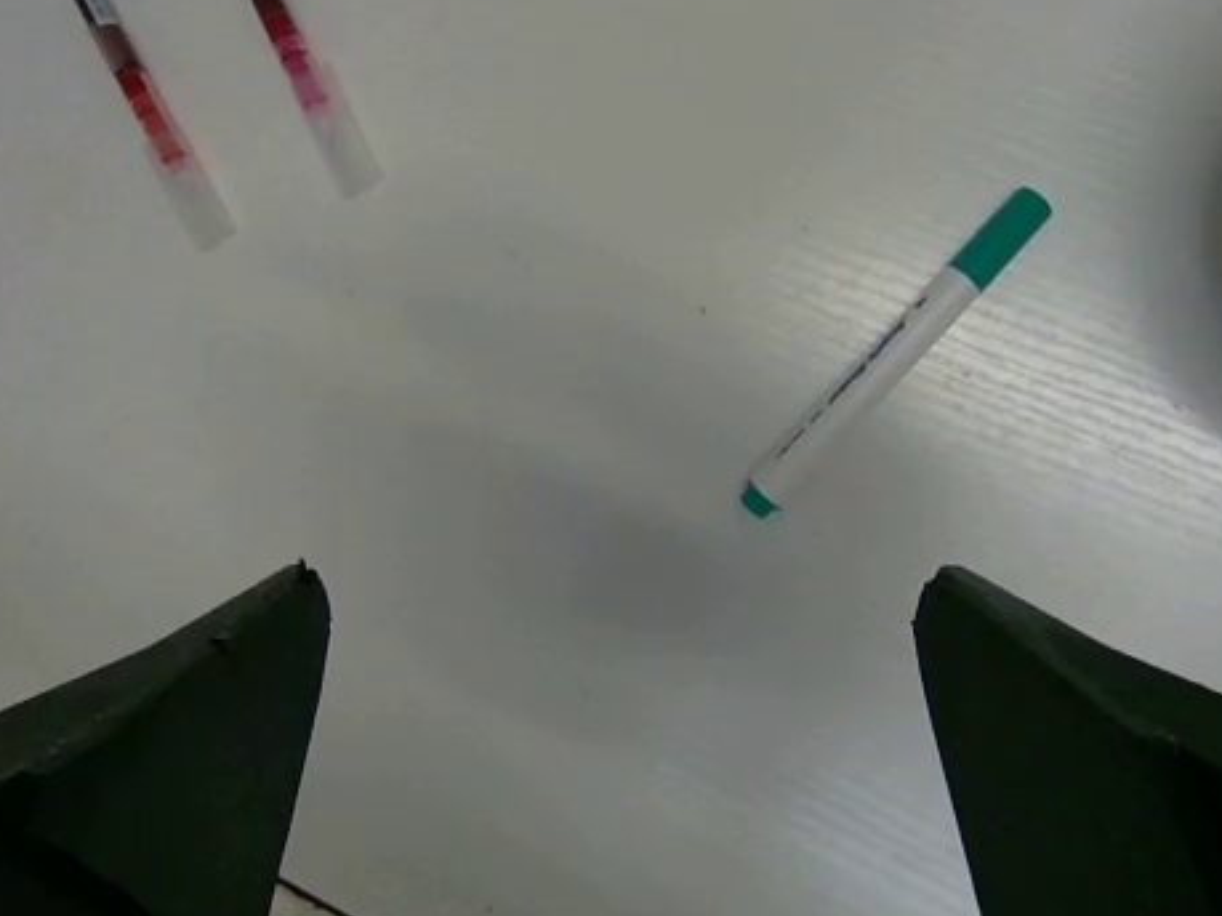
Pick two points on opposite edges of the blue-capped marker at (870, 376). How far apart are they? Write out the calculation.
Actual size ≈ 12.3 cm
Edge pixels: (746, 509), (1040, 197)
Size in pixels = √((1040 - 746)² + (509 - 197)²) = 429 px
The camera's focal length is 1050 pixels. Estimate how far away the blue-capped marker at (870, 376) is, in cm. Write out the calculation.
Depth = focal length × actual size / size in pixels = 1050 × 12.3 / 429 = 30.1 cm
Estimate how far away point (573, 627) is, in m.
0.337
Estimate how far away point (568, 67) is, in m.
0.328
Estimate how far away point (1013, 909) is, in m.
0.114
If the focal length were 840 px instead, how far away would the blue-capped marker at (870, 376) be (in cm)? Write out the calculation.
Depth = focal length × actual size / size in pixels = 840 × 12.3 / 429 = 24.1 cm
